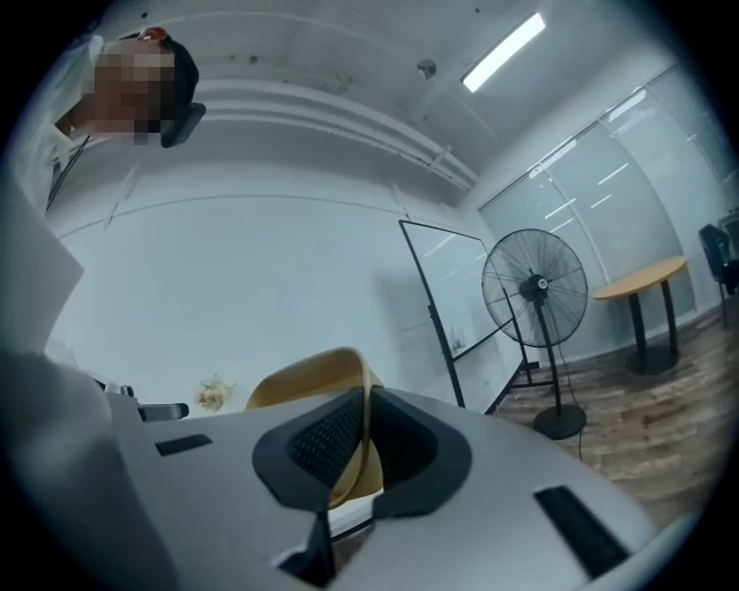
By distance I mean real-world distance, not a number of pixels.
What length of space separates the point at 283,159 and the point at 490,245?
2.698 meters

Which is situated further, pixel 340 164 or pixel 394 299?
pixel 340 164

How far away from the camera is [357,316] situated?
3.288 ft

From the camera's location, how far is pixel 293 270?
915 millimetres

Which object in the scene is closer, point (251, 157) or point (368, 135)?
point (251, 157)

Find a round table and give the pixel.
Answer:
[641,278]

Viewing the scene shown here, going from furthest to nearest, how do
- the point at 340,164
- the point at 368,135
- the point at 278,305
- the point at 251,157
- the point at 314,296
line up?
the point at 340,164
the point at 368,135
the point at 251,157
the point at 314,296
the point at 278,305

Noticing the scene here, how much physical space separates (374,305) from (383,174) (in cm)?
168.9

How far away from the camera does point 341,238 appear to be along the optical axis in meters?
1.161

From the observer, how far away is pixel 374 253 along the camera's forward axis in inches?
49.58

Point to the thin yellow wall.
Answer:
[306,388]

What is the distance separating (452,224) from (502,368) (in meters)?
1.958

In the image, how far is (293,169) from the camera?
1209mm

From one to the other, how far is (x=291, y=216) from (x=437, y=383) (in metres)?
1.519

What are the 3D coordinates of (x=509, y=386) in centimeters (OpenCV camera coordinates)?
(156.9, 105.1, 152.8)

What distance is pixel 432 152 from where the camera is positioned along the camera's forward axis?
5.232 ft

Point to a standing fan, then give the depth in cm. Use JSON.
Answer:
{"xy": [534, 289], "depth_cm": 88.7}

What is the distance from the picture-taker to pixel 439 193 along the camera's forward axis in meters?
2.468

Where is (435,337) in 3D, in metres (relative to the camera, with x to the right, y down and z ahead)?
(0.481, 0.330, 1.246)

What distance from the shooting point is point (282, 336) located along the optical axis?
76.6cm
